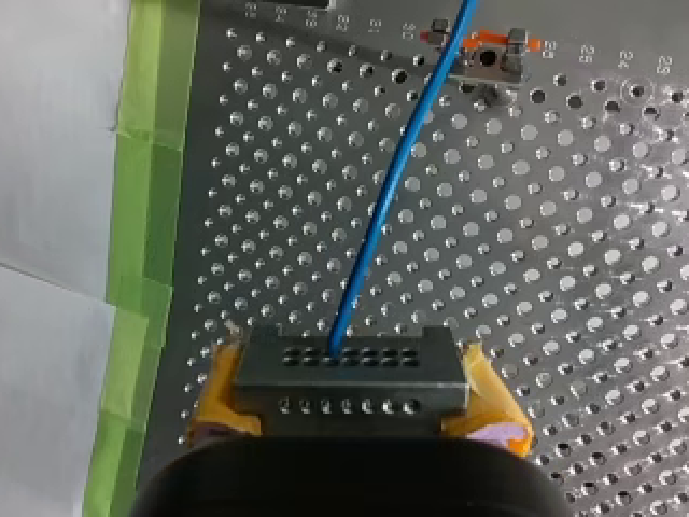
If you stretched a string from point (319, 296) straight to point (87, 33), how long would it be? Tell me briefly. 23 cm
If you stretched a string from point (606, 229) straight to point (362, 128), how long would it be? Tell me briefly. 15 cm
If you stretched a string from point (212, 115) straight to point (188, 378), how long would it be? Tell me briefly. 18 cm
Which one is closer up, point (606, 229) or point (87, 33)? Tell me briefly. Point (606, 229), I think.
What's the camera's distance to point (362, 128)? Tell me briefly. That's 40 cm.
